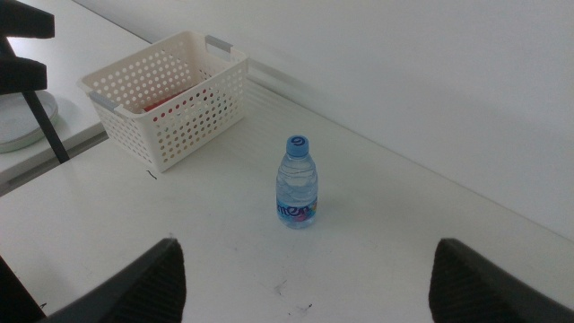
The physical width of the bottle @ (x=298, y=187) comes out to 0.058 m.
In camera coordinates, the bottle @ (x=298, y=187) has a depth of 0.570 m.
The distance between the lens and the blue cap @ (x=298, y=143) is 0.547 m.
